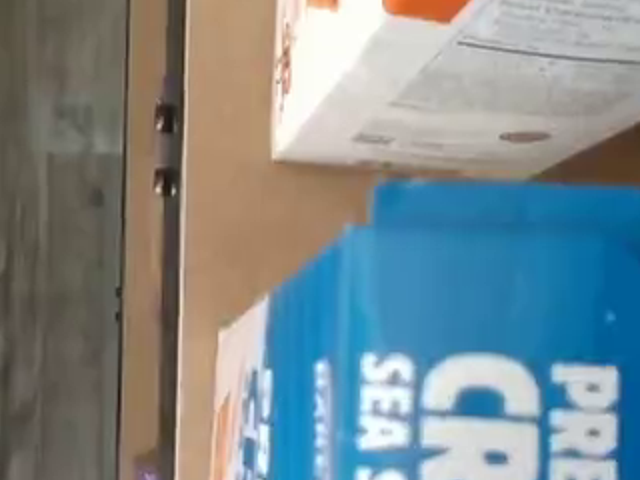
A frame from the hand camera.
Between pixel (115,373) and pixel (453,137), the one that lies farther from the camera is pixel (115,373).
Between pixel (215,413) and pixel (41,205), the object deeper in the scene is pixel (41,205).
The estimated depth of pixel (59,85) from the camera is 1.039 m.
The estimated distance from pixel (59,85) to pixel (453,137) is 0.810 m.
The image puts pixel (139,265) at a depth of 0.951 m.
